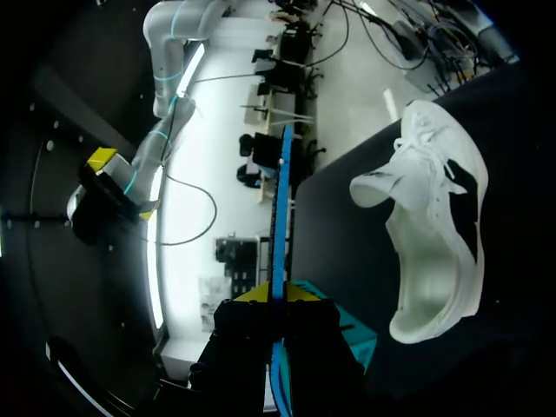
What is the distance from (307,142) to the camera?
285.6cm

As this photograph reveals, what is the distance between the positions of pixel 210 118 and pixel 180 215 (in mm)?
1908

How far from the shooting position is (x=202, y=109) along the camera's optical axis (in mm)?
2980

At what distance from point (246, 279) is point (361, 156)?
2.639 meters

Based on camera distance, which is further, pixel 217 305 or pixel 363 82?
pixel 217 305

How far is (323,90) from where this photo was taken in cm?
229.0

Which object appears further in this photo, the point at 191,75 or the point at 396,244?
the point at 191,75

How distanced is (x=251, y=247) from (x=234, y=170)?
1359mm

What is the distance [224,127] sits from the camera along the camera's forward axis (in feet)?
10.046

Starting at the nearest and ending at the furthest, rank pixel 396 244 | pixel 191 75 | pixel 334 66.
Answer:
pixel 396 244 < pixel 334 66 < pixel 191 75

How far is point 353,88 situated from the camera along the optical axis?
1.561m

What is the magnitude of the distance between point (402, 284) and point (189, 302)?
3609 millimetres

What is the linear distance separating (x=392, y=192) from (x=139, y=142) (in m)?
3.574

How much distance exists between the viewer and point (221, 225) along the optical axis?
9.853 feet

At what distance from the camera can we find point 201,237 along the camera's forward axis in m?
2.936

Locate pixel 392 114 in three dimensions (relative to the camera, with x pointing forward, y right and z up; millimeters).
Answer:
(1072, 883, 769)

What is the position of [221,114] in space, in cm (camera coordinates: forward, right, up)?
(304.9, -110.5, 190.6)

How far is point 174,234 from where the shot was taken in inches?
112.02

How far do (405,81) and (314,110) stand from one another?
1918 mm

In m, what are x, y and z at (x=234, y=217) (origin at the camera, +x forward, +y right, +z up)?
(3.050, -0.751, -0.075)

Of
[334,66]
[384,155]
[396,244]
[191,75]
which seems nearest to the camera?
[396,244]

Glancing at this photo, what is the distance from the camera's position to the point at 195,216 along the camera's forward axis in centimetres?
293.1

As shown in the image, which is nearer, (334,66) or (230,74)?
(334,66)
